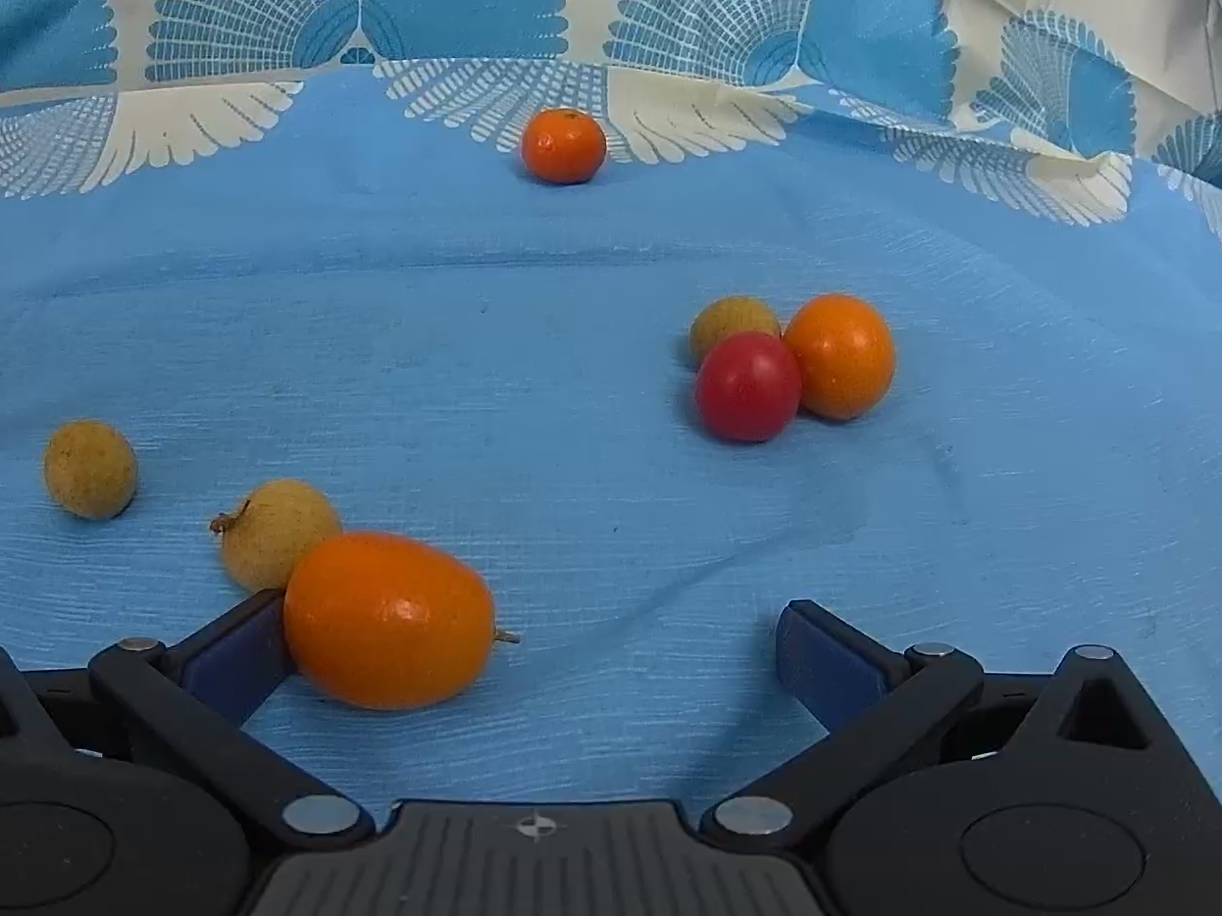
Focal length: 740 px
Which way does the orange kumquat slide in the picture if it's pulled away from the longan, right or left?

Left.

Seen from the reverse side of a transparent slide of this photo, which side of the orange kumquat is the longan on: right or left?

Left.

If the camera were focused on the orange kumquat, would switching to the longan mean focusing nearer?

No.

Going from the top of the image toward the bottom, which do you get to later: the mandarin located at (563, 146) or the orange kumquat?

The orange kumquat.

